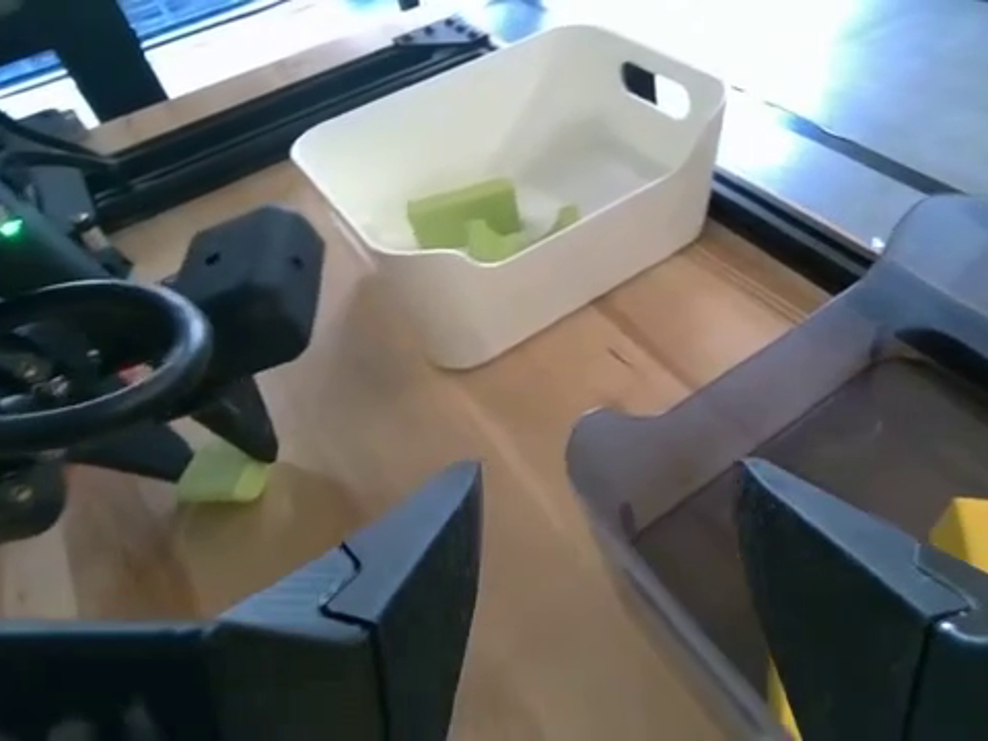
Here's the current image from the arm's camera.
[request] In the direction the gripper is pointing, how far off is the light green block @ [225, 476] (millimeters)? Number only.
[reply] 159
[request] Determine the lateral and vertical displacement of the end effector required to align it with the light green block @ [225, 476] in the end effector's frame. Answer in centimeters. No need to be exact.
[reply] left by 15, down by 9
